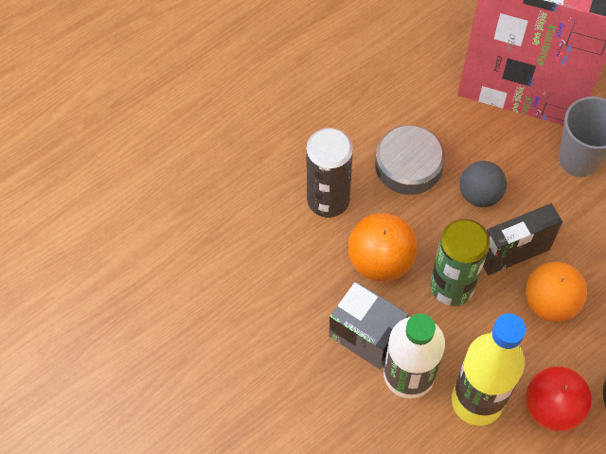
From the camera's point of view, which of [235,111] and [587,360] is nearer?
[587,360]

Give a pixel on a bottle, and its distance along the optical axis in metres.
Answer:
[414, 356], 1.174 metres

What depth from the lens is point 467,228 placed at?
1223mm

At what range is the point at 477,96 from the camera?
4.724ft

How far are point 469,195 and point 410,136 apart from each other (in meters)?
0.106

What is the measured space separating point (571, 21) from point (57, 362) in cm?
70.3

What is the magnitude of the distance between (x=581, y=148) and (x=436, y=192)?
184 millimetres

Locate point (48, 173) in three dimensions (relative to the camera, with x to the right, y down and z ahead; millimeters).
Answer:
(-319, -67, 1410)

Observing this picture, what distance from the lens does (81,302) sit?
1333 mm

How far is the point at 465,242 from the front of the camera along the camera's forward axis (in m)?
1.216

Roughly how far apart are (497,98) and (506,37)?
0.130m

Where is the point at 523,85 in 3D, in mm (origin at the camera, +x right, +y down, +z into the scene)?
(272, -175, 1388)

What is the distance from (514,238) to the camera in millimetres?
1277

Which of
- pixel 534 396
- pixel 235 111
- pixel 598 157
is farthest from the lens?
pixel 235 111

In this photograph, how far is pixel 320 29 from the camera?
4.928 feet

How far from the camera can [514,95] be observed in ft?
4.629

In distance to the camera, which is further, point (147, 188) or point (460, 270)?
point (147, 188)

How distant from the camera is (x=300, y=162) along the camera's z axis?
1.414 meters
